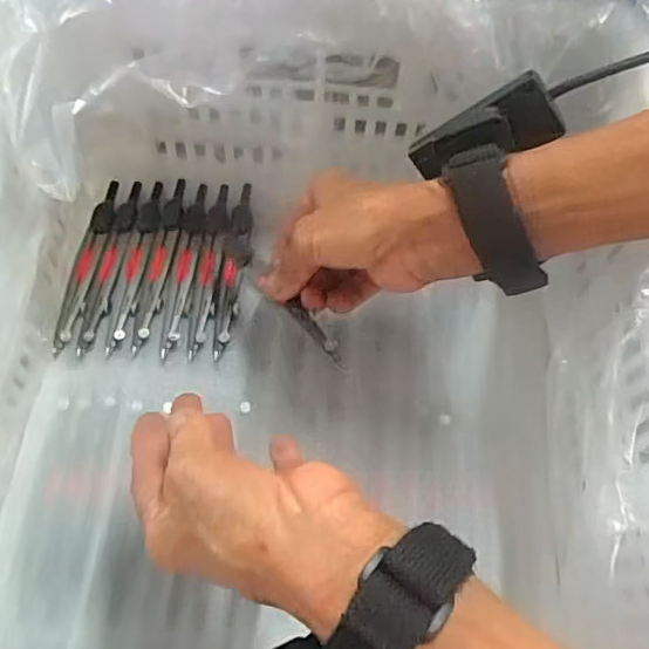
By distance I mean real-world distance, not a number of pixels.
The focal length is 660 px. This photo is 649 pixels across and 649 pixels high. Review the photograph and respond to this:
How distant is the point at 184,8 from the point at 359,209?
4.89 inches

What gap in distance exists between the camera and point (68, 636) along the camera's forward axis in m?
0.34

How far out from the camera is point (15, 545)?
13.34 inches

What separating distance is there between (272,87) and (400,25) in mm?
91

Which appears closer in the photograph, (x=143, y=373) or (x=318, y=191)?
(x=318, y=191)

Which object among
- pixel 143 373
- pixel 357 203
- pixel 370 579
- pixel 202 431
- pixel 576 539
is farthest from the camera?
pixel 143 373

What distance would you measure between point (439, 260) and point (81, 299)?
236 mm

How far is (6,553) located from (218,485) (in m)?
0.18

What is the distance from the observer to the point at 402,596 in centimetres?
19.3

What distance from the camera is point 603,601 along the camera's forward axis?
31.5 cm

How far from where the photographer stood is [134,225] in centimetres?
44.0

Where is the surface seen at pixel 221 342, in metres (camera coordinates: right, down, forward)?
(-0.063, 0.011, 0.407)

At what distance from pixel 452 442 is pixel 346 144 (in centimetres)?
20.0

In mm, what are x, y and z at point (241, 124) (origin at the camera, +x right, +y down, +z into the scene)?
(-52, -126, 417)

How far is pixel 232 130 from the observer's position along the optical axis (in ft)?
1.38

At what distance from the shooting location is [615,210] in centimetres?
26.8

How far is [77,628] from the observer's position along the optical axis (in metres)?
0.35

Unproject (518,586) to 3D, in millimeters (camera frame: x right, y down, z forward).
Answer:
(101, 136, 343)

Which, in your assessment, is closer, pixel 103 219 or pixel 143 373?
pixel 143 373

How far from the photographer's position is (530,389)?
1.296 ft

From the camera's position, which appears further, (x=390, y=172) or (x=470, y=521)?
(x=390, y=172)

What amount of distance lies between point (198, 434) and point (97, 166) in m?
0.26

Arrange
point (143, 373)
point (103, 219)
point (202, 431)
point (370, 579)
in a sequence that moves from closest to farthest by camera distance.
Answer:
point (370, 579) < point (202, 431) < point (143, 373) < point (103, 219)
